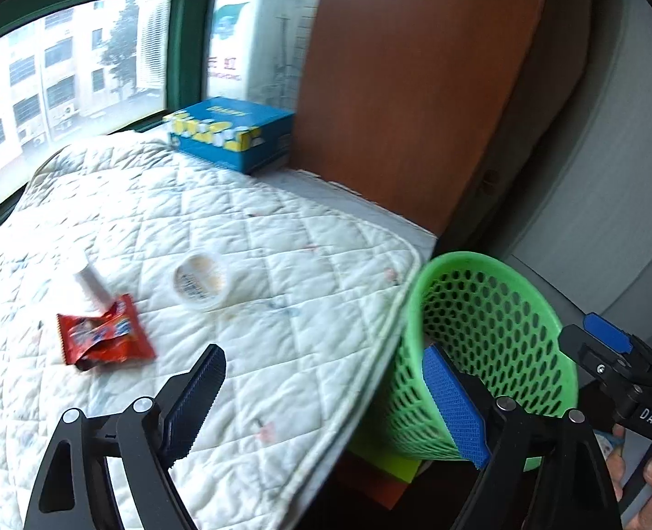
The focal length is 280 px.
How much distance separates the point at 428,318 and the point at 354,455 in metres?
0.244

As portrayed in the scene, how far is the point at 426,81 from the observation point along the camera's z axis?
0.301 m

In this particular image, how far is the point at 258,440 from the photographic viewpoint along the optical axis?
199 mm

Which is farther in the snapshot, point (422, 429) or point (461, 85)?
point (461, 85)

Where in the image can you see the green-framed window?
(177, 52)

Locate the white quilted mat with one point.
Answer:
(254, 217)

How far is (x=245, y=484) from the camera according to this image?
166mm

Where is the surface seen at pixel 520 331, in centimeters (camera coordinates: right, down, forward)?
(29.4, 9.8, 34.2)

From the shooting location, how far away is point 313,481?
0.187 meters

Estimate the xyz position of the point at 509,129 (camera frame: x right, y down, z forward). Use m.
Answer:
(0.434, -0.323, 0.503)

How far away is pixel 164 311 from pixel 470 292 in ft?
1.297

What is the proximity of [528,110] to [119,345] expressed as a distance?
2.710ft

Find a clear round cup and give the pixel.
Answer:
(202, 281)

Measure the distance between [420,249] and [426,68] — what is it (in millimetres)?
266

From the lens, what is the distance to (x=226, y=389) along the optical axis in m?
0.225

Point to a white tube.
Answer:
(92, 281)

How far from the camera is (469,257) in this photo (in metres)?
0.328

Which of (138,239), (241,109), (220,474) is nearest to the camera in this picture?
(220,474)

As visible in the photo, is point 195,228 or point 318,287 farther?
point 195,228

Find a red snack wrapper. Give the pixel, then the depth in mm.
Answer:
[105,334], 197 mm

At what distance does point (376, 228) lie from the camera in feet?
1.342

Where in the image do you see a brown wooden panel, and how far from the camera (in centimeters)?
(405, 89), 32.3 centimeters

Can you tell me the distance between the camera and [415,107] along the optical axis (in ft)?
1.092
